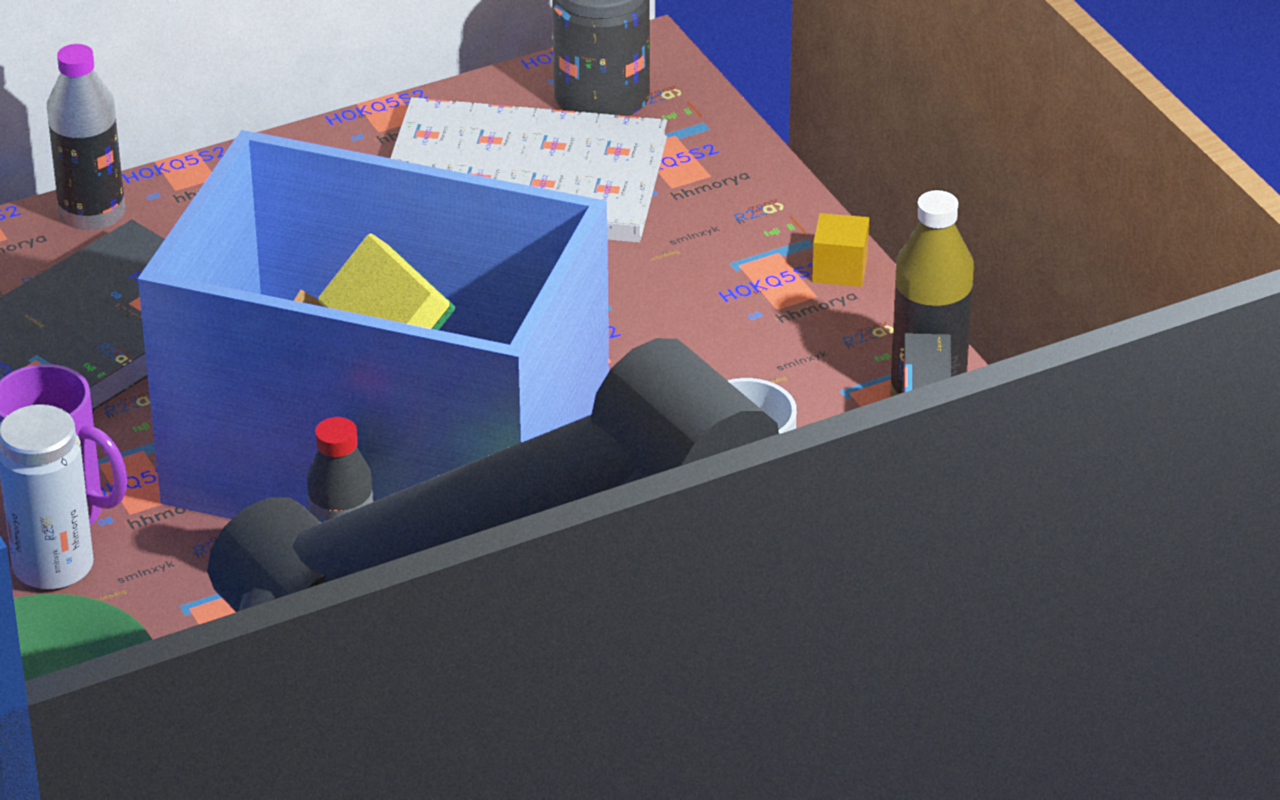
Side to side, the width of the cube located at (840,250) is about 0.04 metres.
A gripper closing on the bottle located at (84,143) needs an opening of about 0.06 metres.
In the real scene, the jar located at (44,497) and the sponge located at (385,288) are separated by 0.30 metres, point to point.
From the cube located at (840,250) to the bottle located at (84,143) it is 0.63 metres.
